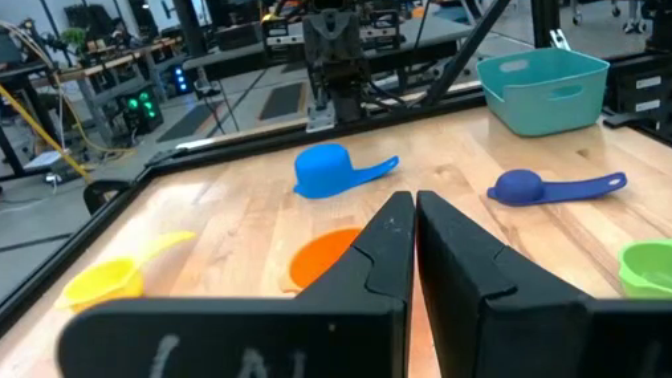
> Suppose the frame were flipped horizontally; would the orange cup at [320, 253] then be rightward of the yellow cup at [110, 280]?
no
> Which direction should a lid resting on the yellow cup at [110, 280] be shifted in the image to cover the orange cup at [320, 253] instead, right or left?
right
